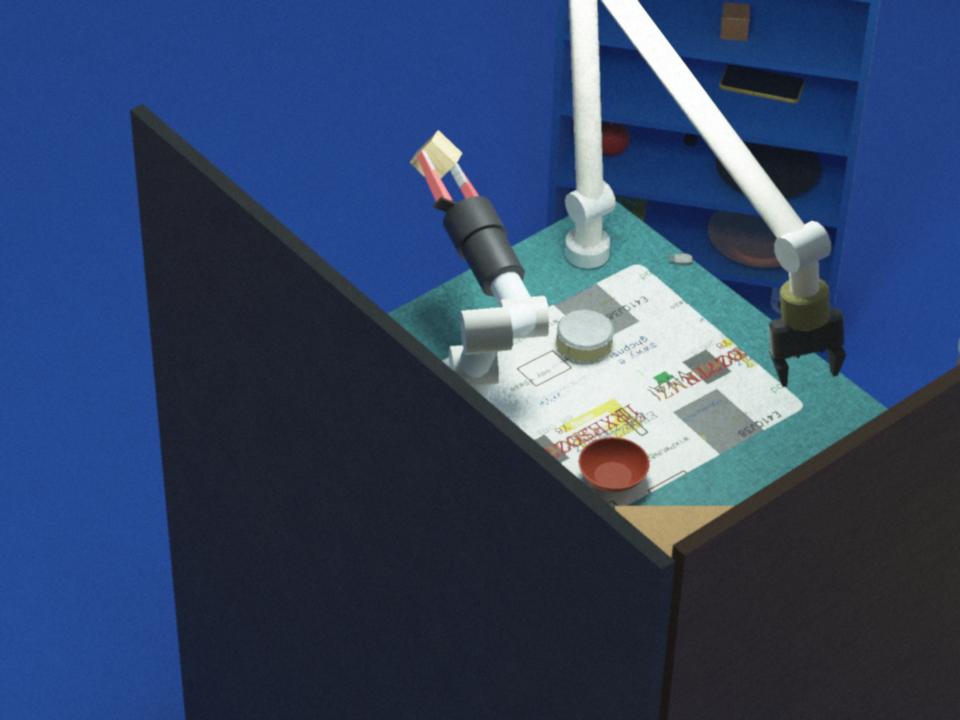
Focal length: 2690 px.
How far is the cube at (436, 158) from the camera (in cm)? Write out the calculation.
Physical size ≈ 5.3 cm
Edges: (423, 145), (448, 170)
Size in the image = √((448 − 423)² + (170 − 145)²) = 35 px
Depth = focal length × physical size / size in the image = 2690 × 5.3 / 35 = 407.3 cm
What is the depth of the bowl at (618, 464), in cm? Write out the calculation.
Physical size ≈ 10.1 cm
Edges: (578, 464), (649, 464)
Size in the image = 649 − 578 = 71 px
Depth = focal length × physical size / size in the image = 2690 × 10.1 / 71 = 382.7 cm
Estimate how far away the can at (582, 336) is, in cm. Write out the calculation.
Physical size ≈ 8.3 cm
Edges: (556, 336), (612, 336)
Size in the image = 612 − 556 = 56 px
Depth = focal length × physical size / size in the image = 2690 × 8.3 / 56 = 398.7 cm
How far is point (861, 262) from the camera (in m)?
5.597
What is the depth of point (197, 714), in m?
4.282
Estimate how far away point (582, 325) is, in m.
4.003
